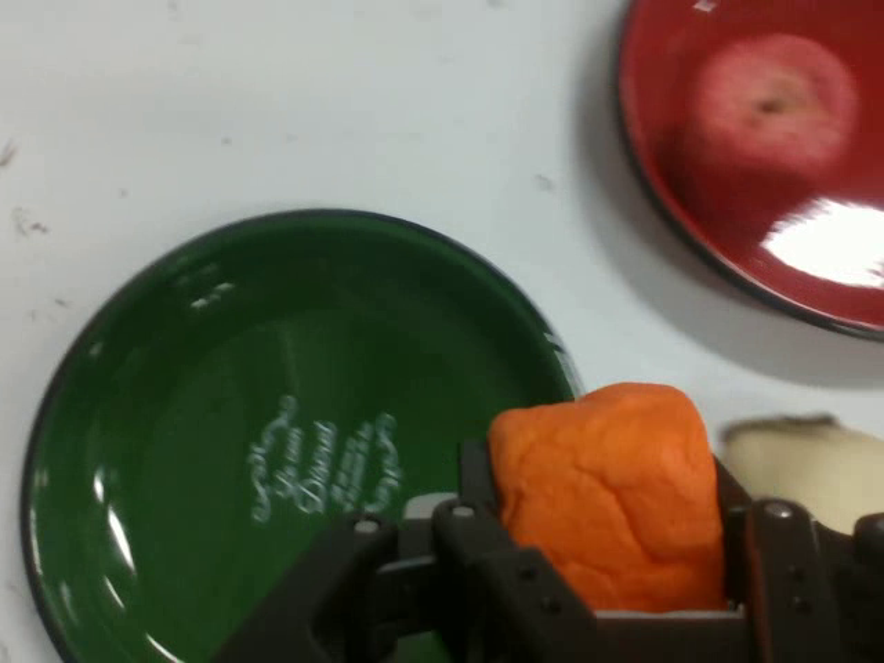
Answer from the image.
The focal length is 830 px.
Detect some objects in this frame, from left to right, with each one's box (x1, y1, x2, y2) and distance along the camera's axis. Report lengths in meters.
1. green plate: [22, 211, 575, 663]; 0.365 m
2. red plate: [619, 0, 884, 340]; 0.334 m
3. red apple: [688, 35, 859, 178]; 0.335 m
4. beige vegetable: [722, 417, 884, 533]; 0.295 m

